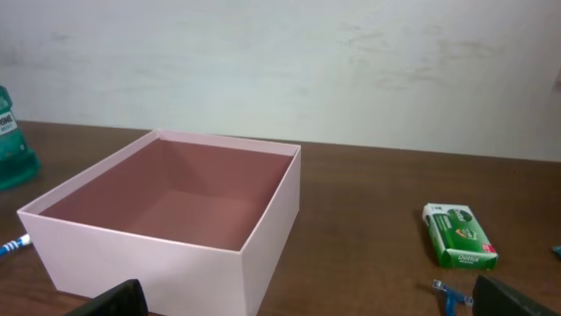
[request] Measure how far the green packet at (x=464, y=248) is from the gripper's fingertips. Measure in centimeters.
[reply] The gap between the jaw tips and the green packet at (x=464, y=248) is about 30 centimeters.
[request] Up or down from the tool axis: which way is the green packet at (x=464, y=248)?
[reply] To aim directly at the green packet at (x=464, y=248), the end effector must shift, in its own frame, down.
